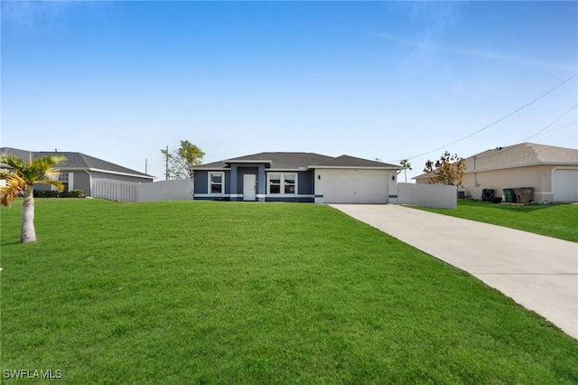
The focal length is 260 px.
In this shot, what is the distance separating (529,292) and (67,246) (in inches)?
403

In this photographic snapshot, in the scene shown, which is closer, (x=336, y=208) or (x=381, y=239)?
(x=381, y=239)

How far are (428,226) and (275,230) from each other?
6.50 m

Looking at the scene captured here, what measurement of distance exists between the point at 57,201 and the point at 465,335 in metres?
20.3

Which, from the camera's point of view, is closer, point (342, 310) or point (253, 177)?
point (342, 310)

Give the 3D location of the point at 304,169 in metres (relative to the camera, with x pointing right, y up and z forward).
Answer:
(1.27, 1.84, 21.09)

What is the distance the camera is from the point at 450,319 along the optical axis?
365 centimetres

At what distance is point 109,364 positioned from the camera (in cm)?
278

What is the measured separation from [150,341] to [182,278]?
1.81 m

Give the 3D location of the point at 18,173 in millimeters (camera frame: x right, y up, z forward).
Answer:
(-7873, 565, 7664)

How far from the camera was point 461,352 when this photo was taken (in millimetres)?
2943

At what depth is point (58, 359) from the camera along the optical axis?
2.88 m

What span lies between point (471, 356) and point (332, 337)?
1507 millimetres

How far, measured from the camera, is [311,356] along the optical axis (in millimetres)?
2873

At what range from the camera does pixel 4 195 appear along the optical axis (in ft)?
24.7

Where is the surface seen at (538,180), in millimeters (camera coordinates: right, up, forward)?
(20034, 978, 21125)

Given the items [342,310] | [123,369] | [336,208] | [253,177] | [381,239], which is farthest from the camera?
[253,177]

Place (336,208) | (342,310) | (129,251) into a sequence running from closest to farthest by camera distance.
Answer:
(342,310)
(129,251)
(336,208)

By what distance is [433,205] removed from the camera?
20.2m

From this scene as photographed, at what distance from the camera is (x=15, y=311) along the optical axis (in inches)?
152

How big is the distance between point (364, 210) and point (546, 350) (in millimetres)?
12623

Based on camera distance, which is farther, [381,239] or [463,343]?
[381,239]

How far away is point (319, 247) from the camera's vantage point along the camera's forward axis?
6.93 m
